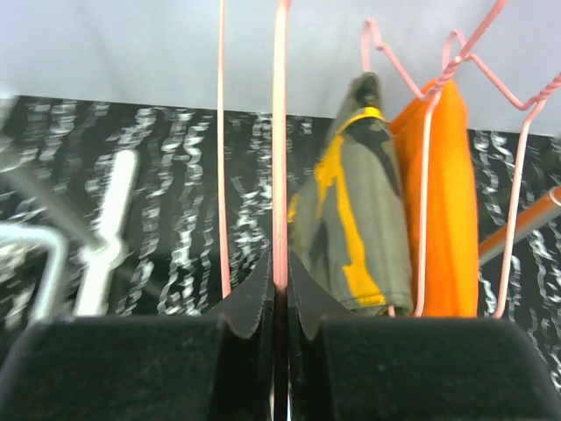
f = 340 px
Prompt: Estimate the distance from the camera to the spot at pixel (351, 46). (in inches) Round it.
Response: Roughly 21 inches.

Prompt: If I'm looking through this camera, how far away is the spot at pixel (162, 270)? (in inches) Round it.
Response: Roughly 21 inches.

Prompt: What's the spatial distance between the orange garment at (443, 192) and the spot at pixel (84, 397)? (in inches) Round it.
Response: Roughly 14 inches.

